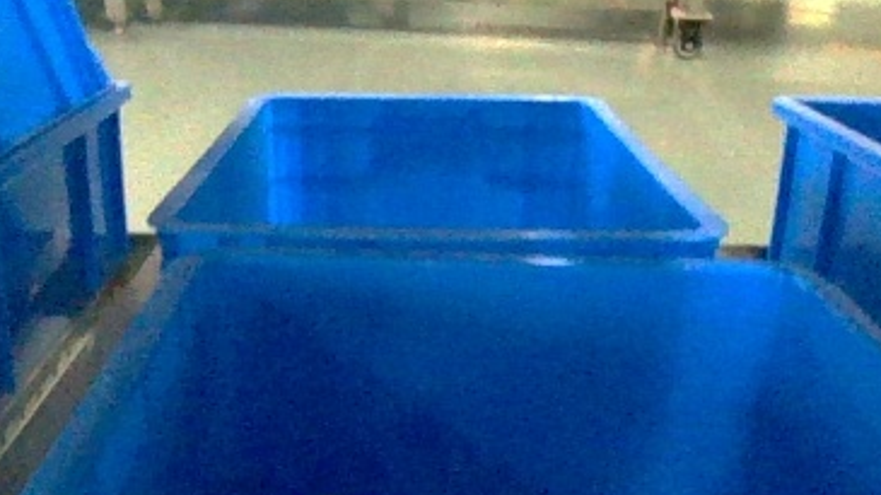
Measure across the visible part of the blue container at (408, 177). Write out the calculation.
True size ~ 31.5 cm
Edges: (187, 177), (677, 177)
Size in pixels = 677 - 187 = 490 px
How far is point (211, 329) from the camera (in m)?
0.481
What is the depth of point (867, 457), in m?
0.394
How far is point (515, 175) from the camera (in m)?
0.907
